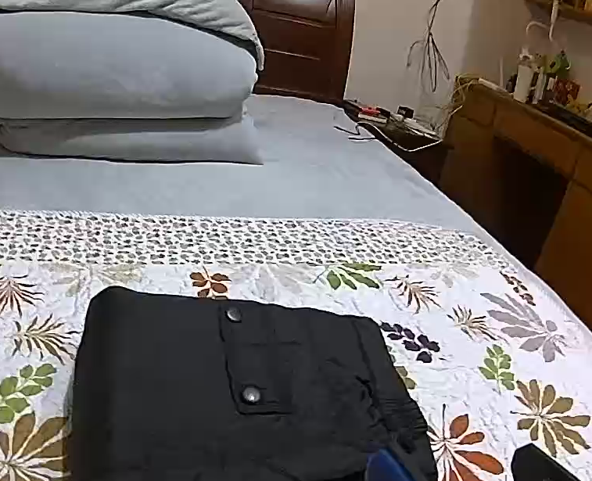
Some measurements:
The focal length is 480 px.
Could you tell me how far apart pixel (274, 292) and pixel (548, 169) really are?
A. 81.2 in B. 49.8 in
A. 81.2 in

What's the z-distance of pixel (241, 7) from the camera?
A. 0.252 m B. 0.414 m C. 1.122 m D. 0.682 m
C. 1.122 m

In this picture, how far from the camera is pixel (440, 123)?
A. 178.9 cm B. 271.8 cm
B. 271.8 cm

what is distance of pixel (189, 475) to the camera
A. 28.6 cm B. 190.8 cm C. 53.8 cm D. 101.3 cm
A. 28.6 cm

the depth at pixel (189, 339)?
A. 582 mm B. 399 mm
B. 399 mm

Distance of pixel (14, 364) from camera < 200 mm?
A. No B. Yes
A. No

